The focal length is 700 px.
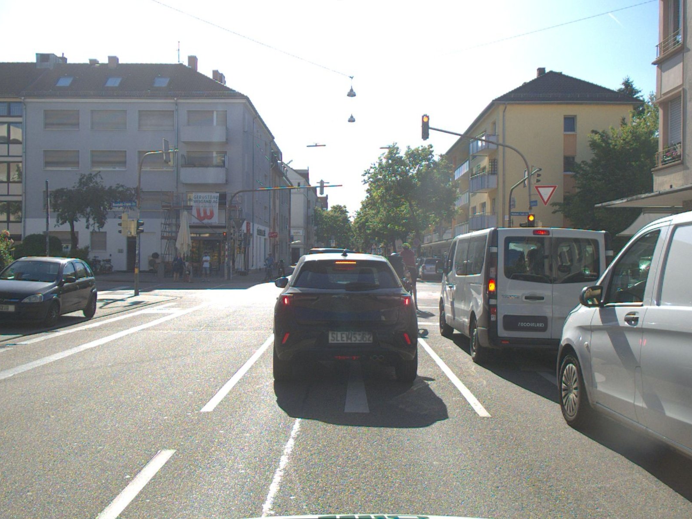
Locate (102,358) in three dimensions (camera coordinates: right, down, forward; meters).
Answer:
(-3.66, 1.42, 10.47)

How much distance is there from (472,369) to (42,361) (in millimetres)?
6243

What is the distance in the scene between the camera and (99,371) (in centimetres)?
925

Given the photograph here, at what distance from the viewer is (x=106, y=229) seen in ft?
166

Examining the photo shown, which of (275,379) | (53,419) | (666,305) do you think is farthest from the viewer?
(275,379)

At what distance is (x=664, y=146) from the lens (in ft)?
61.5

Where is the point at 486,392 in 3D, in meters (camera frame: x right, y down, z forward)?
(1.62, 1.46, 8.06)

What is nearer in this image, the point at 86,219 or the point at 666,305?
the point at 666,305

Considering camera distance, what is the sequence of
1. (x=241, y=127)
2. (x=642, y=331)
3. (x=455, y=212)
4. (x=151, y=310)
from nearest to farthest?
(x=642, y=331), (x=151, y=310), (x=241, y=127), (x=455, y=212)

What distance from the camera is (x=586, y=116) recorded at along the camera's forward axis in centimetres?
5028

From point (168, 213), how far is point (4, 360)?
135 ft

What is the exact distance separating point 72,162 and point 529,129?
109 feet

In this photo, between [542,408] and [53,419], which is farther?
[542,408]

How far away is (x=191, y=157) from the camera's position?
167 feet

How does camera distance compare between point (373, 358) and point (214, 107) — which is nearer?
point (373, 358)

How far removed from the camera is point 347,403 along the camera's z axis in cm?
735

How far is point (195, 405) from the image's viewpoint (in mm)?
7179

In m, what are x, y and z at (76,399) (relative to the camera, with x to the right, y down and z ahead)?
(-2.92, 1.44, 7.53)

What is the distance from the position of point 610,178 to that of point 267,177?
32.5 m

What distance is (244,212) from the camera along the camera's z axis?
5113cm

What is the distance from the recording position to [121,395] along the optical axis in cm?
764

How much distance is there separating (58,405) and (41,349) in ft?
16.0

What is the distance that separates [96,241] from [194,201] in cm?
860
